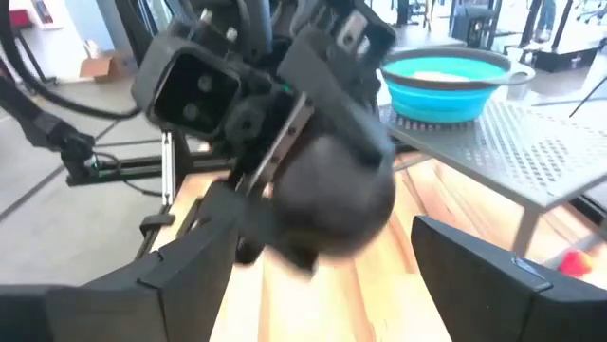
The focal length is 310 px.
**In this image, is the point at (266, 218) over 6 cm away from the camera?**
Yes

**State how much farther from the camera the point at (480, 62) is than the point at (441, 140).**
8.7 cm farther.

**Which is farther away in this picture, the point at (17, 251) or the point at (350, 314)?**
The point at (17, 251) is farther.

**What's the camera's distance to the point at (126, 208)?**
The depth is 208.0 cm.

